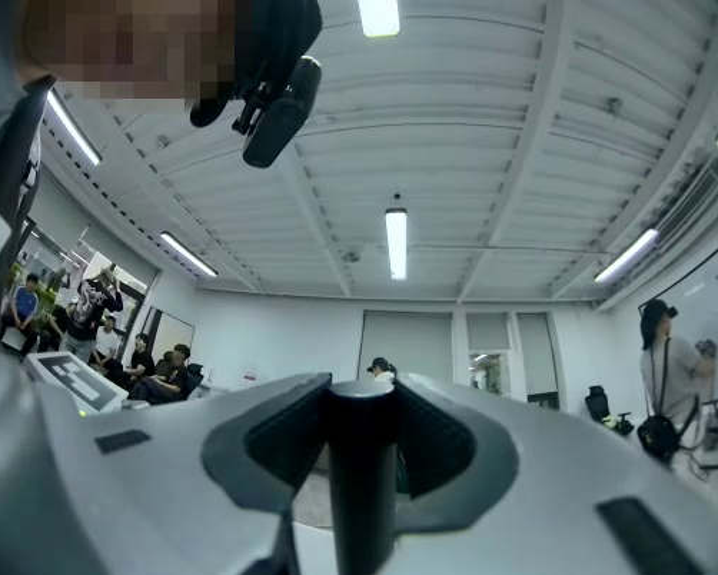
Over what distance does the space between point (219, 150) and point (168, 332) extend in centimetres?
384.8

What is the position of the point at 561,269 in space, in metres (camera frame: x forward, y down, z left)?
(2.532, -0.204, -3.049)

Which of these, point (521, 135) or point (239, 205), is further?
point (239, 205)

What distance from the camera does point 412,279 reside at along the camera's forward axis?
3318 mm

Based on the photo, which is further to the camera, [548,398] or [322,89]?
[548,398]

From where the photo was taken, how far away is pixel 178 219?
228.0 cm

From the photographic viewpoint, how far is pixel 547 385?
268.3 centimetres

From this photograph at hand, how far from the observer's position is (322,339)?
3.597 meters

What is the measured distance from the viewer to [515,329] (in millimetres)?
3085

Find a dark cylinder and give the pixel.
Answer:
(364, 514)

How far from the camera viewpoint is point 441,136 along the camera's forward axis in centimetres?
132.3

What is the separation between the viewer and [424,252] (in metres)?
2.665

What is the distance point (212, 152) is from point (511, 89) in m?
2.507

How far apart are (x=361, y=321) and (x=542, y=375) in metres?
3.171

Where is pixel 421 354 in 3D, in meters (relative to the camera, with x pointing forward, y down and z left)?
(3.331, 1.070, -0.982)

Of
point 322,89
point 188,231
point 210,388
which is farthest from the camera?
point 210,388

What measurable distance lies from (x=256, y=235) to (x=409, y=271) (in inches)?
87.19

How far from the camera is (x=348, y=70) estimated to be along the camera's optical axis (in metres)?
0.989
